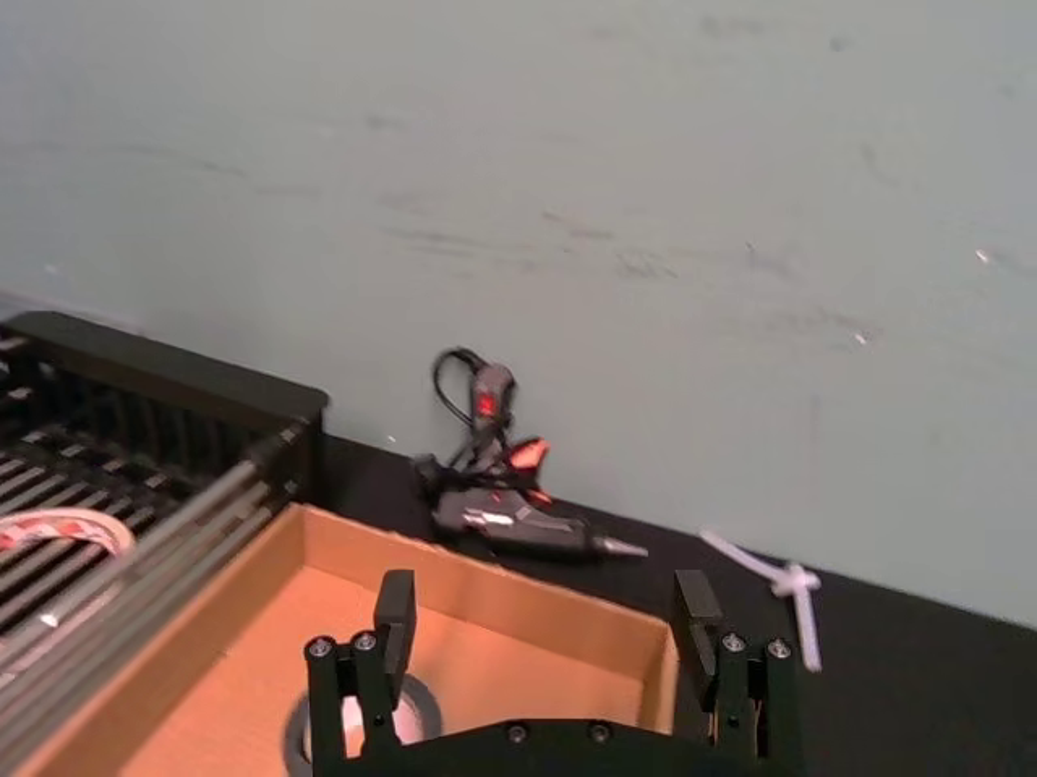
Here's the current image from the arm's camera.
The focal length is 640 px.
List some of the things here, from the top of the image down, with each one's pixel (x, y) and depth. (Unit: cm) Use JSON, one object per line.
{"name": "black metal rack", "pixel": [193, 454], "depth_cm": 36.3}
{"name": "black glue gun", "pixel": [488, 488], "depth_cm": 36.7}
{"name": "red white tape roll", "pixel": [39, 528], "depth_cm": 32.7}
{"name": "cardboard box", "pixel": [214, 693], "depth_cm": 27.4}
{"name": "gray tape roll", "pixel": [418, 716], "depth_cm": 24.6}

